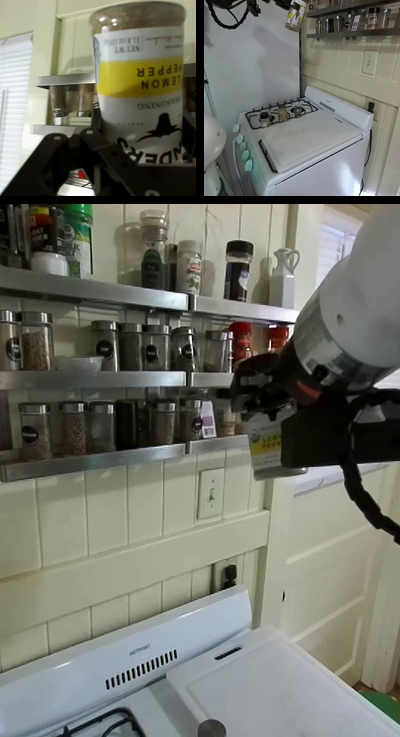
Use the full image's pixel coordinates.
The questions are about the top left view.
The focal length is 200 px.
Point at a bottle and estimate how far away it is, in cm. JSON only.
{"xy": [140, 82], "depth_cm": 12.4}
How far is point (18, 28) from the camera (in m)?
0.875
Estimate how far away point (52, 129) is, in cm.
49.2
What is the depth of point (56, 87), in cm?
51.0
